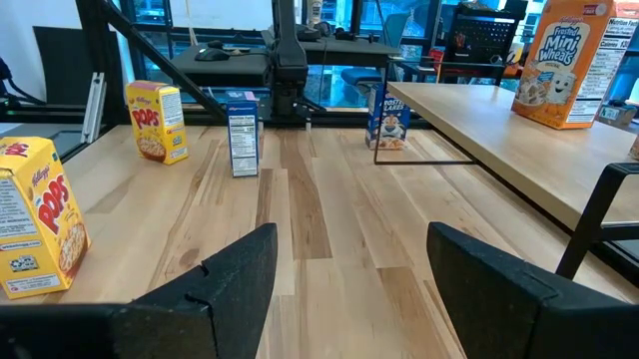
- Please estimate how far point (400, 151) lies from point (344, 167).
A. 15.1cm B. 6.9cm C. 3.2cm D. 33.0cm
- A
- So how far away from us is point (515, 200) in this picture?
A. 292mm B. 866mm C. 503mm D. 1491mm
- C
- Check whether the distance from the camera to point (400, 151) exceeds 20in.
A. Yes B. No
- A
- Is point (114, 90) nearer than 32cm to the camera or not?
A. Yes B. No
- B
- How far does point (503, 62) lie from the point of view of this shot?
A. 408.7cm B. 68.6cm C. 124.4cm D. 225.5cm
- D
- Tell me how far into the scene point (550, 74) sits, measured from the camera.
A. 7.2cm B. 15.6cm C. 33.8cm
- C
